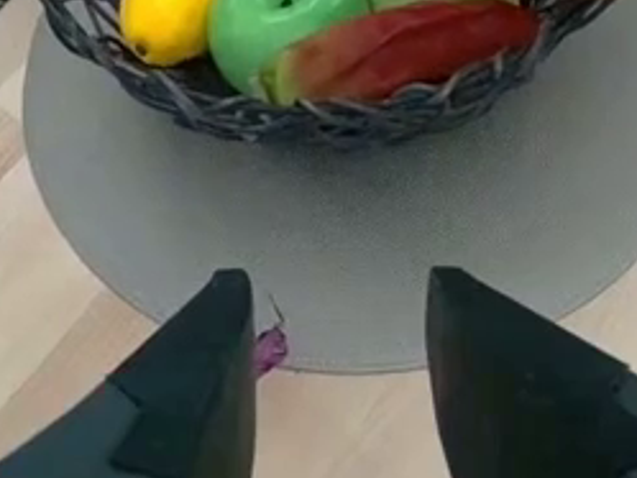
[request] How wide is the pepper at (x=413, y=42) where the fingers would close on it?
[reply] 1.3 in
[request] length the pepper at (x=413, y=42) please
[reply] 4.7 in
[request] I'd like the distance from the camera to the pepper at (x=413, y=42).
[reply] 13.9 in
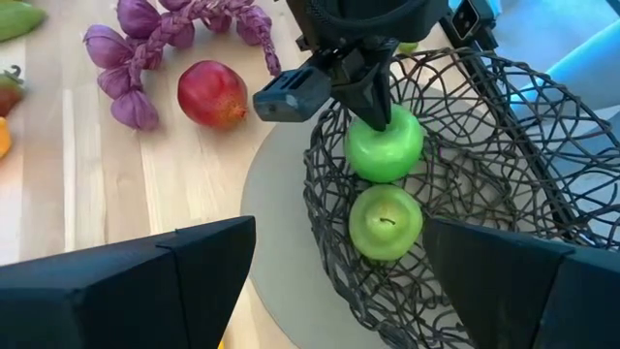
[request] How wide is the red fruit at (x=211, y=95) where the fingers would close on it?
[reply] 3.2 in
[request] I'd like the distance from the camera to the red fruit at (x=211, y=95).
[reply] 13.8 in
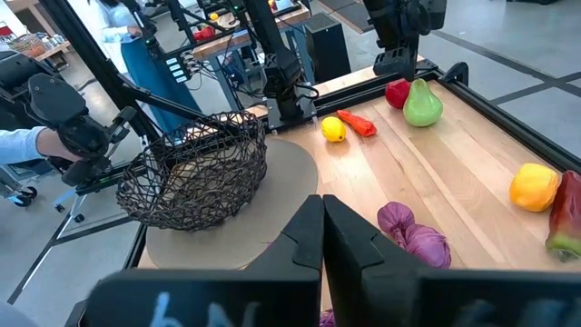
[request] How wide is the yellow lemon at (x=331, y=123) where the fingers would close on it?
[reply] 1.9 in
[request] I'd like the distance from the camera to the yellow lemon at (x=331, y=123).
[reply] 24.9 in
